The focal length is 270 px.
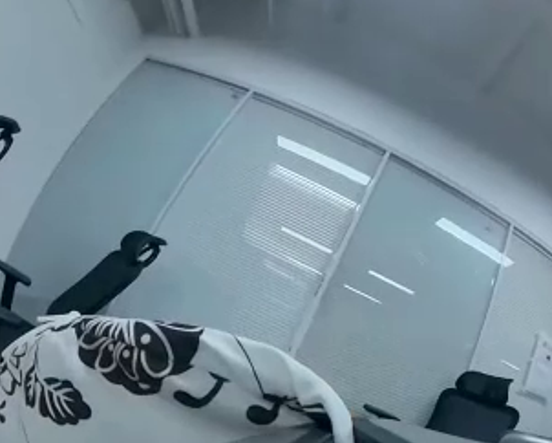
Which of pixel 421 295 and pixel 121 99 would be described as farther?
pixel 121 99

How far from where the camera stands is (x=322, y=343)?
54.72 inches

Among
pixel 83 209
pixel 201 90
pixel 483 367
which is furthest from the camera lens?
pixel 201 90

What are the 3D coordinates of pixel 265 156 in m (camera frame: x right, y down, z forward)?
(-0.070, -0.423, 1.840)

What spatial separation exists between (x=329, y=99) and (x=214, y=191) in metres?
1.068

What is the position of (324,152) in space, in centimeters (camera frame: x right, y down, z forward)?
(31.0, -46.2, 183.3)

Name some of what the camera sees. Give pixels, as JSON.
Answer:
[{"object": "printed cloth", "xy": [95, 394]}]

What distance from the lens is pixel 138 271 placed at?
1.108 m

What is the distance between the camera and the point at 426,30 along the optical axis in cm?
192.0

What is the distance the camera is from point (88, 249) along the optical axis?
5.534ft

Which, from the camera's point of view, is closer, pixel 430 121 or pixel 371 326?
pixel 371 326

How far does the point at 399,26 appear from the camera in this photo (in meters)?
2.032

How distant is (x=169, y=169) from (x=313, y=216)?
99.5cm

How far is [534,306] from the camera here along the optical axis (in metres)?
1.356

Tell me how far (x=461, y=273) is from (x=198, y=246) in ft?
5.424

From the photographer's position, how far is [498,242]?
5.063 feet

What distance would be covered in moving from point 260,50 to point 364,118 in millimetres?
1051

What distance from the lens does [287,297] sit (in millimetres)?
1511
